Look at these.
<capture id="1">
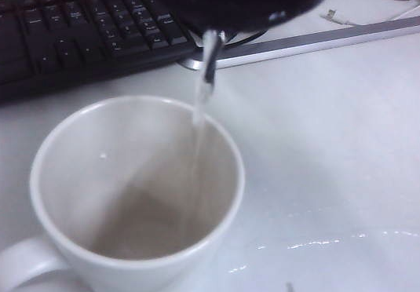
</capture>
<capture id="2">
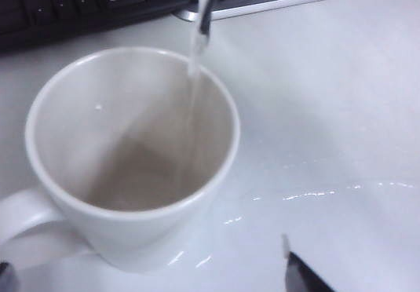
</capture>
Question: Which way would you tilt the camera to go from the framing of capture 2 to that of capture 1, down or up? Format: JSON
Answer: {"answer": "up"}

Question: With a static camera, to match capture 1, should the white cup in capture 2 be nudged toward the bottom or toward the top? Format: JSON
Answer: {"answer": "toward the bottom"}

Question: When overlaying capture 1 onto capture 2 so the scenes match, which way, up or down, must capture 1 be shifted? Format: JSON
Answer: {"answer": "up"}

